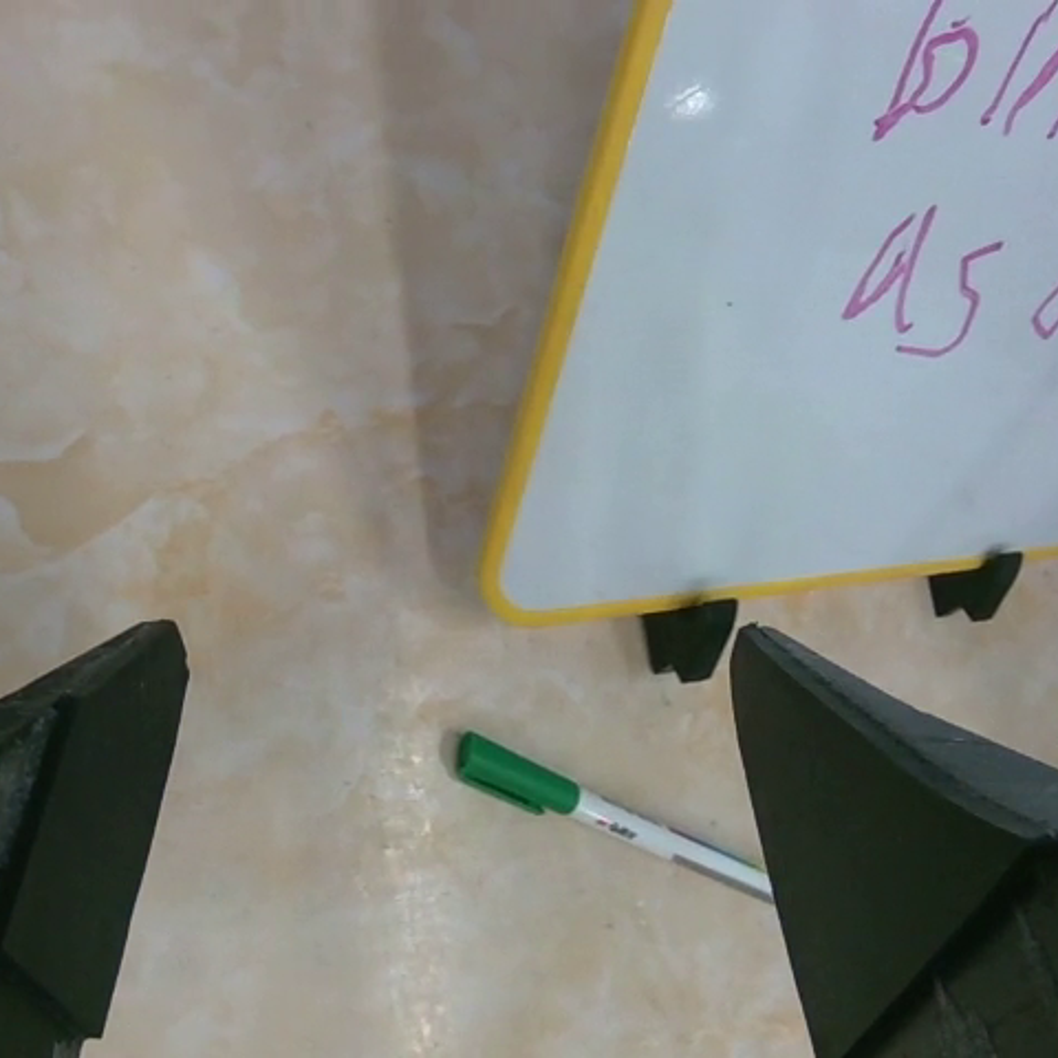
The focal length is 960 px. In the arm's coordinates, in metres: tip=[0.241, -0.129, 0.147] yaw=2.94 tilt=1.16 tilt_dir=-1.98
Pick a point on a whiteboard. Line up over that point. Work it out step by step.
Whiteboard: pixel (968, 243)
Spot straight below the gripper: (243, 700)
Error right in the picture ≈ 0.167 m
Error up in the picture ≈ 0.124 m
Picture right, in the arm's axes = (cos(yaw), sin(yaw)) = (cos(2.94), sin(2.94)) = (-0.980, 0.200)
Picture up, in the arm's axes = (-sin(yaw), cos(yaw)) = (-0.200, -0.980)
Move = error right × picture right + error up × picture up = 0.167 × (-0.980, 0.200) + 0.124 × (-0.200, -0.980) = (-0.188, -0.088) m
New position = tip + move = (0.241, -0.129) + (-0.188, -0.088) = (0.053, -0.217) m
Length of the move = √((-0.188)² + (-0.088)²) = 0.208 m
Lined up before moving (within 0.02 m)? 0.208 ≥ 0.02, so no
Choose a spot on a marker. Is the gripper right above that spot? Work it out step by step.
Marker: pixel (490, 765)
Spot straight below the gripper: (243, 700)
Error right in the picture ≈ 0.073 m
Error up in the picture ≈ -0.018 m
Picture right, in the arm's axes = (cos(yaw), sin(yaw)) = (cos(2.94), sin(2.94)) = (-0.980, 0.200)
Picture up, in the arm's axes = (-sin(yaw), cos(yaw)) = (-0.200, -0.980)
Move = error right × picture right + error up × picture up = 0.073 × (-0.980, 0.200) + (-0.018) × (-0.200, -0.980) = (-0.068, 0.032) m
New position = tip + move = (0.241, -0.129) + (-0.068, 0.032) = (0.173, -0.097) m
Length of the move = √((-0.068)² + 0.032²) = 0.075 m
Lined up (within 0.02 m)? 0.075 ≥ 0.02, so no
